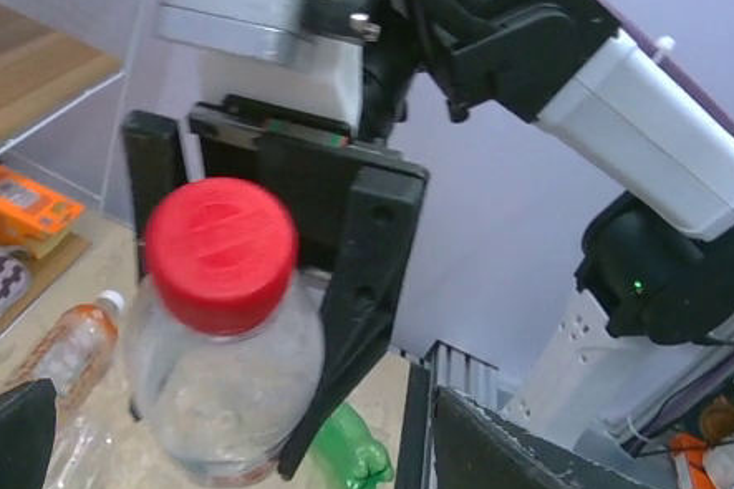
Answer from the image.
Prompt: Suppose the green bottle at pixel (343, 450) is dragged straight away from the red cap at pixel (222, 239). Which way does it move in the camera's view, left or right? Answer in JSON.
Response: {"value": "right"}

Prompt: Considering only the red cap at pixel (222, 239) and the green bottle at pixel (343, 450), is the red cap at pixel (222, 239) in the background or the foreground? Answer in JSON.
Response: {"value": "the foreground"}

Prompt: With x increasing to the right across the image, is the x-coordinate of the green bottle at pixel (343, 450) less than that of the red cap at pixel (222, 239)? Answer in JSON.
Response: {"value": "no"}

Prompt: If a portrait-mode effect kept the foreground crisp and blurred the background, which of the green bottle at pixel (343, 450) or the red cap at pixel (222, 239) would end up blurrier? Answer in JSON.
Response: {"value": "the green bottle"}

